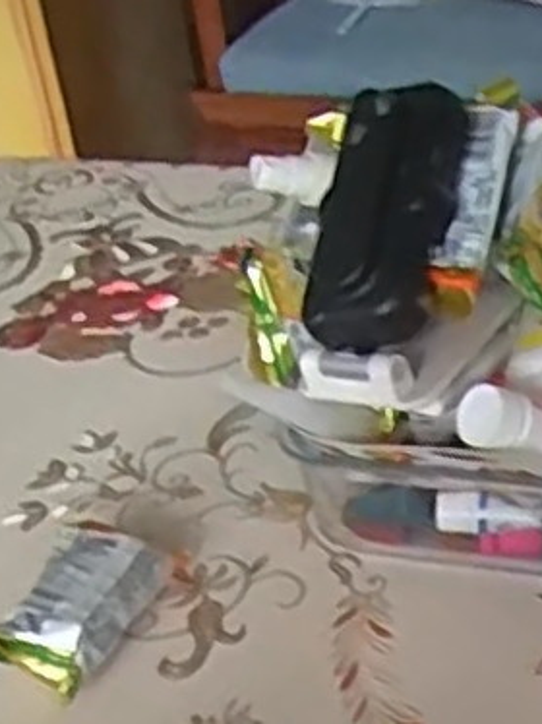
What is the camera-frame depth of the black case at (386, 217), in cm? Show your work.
Edge pixels: (428, 82), (355, 354)
Physical size parallel to the image plane ~ 10.8 cm
Size in the image = sqrt((428 - 355)**2 + (354 - 82)**2) = 282 px
Focal length ~ 1220 px
Distance from the camera = focal length * physical size / size in the image = 1220 * 10.8 / 282 = 46.7 cm
